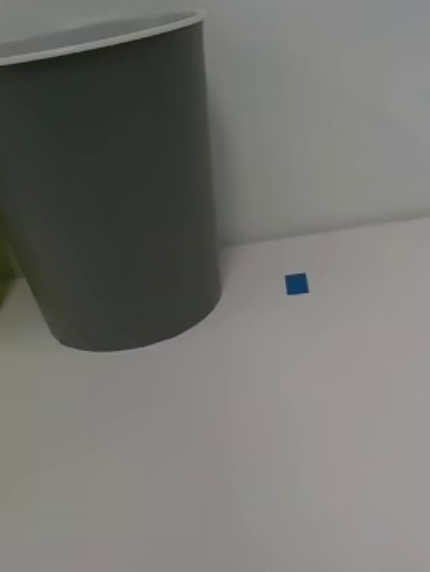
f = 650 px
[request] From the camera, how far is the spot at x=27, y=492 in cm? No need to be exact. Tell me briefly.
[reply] Maybe 41 cm.
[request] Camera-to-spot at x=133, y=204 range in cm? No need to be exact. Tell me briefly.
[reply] Close to 48 cm.
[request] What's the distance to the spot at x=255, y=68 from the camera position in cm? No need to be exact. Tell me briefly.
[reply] Close to 59 cm.
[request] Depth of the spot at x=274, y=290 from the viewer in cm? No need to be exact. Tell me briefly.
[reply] Maybe 58 cm.
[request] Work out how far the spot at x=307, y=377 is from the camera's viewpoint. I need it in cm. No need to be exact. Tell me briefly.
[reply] Looks like 45 cm.
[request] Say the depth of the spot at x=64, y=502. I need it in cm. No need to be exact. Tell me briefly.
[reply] 39 cm.
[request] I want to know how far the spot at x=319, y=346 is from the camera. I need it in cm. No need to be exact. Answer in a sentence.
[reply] Its depth is about 48 cm.
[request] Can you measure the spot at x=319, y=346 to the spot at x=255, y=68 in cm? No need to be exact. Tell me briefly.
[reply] About 27 cm.
